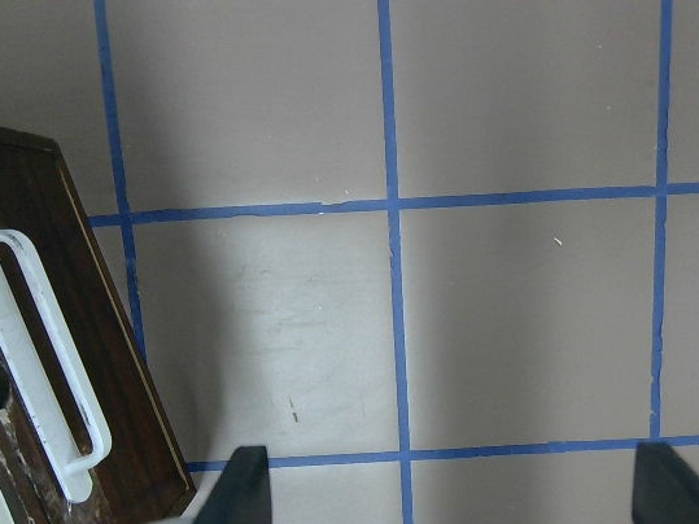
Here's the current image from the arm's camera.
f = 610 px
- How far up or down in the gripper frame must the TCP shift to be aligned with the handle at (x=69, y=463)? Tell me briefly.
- Go 11.1 cm down.
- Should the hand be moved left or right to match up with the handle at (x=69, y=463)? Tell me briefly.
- Left, judging by the image.
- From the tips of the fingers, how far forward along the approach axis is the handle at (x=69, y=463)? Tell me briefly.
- About 21.6 cm.
